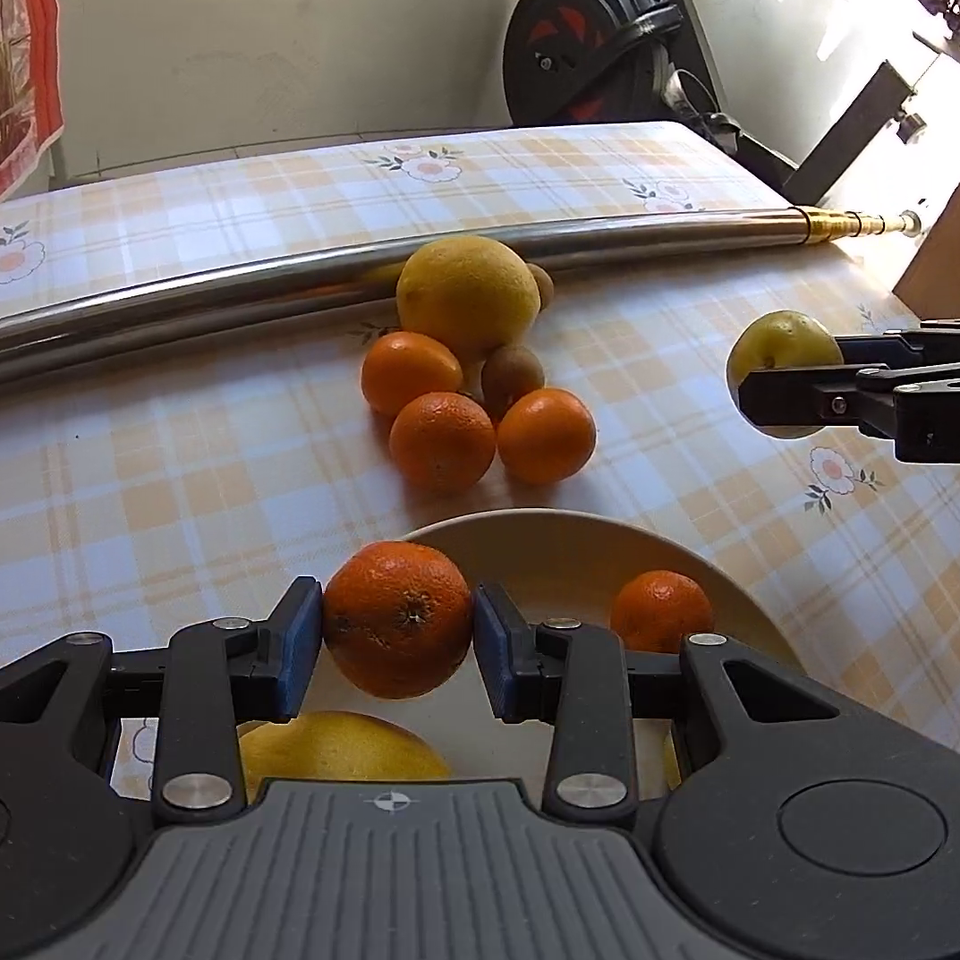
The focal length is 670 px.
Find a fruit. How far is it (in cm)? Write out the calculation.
Position in the image: (398, 604)
Edge pixels: (397, 541), (397, 698)
Apparent span = 698 - 541 = 157 px
Physical span ≈ 3.4 cm
Depth = focal length * physical span / apparent span = 670 * 3.4 / 157 = 14.5 cm
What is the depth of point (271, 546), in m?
0.229
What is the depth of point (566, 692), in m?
0.083
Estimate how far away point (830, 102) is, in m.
0.914
